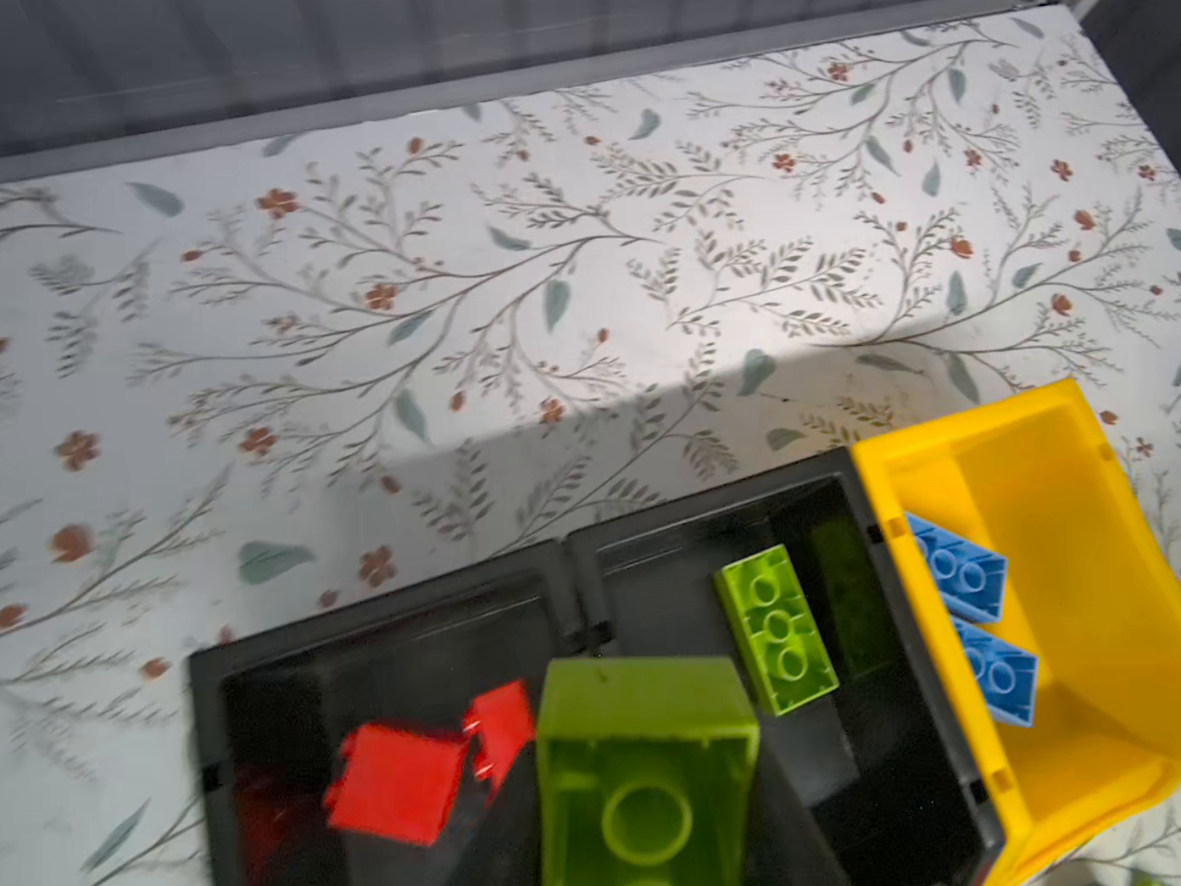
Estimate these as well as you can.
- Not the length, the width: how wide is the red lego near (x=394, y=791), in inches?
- Approx. 1.6 in
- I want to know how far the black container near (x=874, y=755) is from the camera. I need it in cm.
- Approx. 24.5 cm
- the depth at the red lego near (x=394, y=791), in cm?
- Approx. 21.1 cm
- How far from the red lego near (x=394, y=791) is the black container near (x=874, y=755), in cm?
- Approx. 19.4 cm
